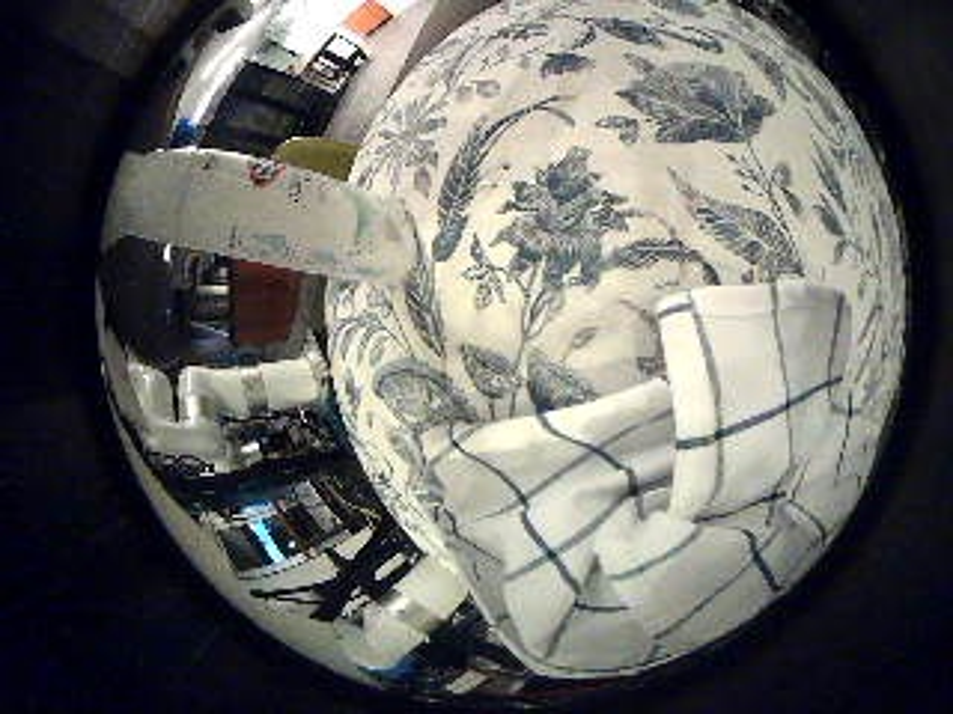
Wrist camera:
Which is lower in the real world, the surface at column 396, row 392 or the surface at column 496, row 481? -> surface at column 396, row 392
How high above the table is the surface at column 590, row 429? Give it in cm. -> 1.9
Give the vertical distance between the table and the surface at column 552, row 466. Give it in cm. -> 2.0
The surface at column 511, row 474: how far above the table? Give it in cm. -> 2.0
